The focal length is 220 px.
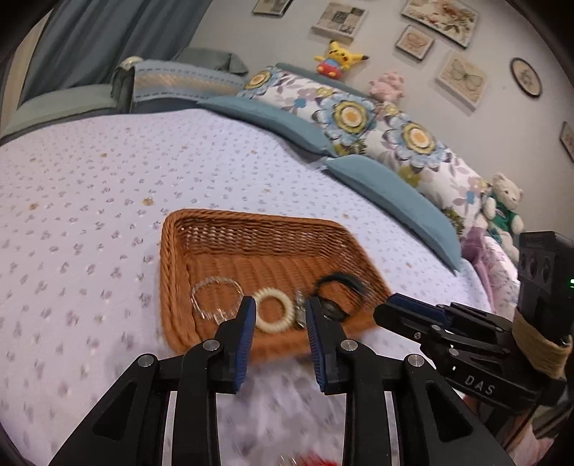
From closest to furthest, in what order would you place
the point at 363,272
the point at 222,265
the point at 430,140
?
the point at 222,265 < the point at 363,272 < the point at 430,140

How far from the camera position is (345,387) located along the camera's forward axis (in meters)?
0.064

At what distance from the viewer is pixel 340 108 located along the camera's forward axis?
84.9 centimetres

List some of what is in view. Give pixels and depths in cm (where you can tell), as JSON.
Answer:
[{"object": "clear bead bracelet", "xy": [215, 298]}, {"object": "bed", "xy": [72, 201]}, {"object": "shallow wicker basket", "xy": [230, 229], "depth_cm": 28.9}, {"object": "cream coiled ring", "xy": [274, 310]}, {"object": "black band", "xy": [341, 290]}]

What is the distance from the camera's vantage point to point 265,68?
3.268ft

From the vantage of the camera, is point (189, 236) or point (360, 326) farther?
point (189, 236)

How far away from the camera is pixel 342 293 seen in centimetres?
33.3

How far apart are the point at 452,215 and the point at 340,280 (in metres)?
0.844

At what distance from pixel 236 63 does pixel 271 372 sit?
1812 millimetres

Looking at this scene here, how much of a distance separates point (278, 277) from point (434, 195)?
0.822m

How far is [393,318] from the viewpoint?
0.140m

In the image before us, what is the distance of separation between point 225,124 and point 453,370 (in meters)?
0.927

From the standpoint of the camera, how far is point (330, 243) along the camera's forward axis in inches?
14.74

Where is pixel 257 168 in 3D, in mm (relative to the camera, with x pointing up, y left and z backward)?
(221, 71, -608)

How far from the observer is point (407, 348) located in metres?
0.298

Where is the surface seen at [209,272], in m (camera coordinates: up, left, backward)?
(-0.034, 0.091, -0.266)

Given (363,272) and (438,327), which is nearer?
(438,327)

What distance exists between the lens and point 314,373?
224 mm
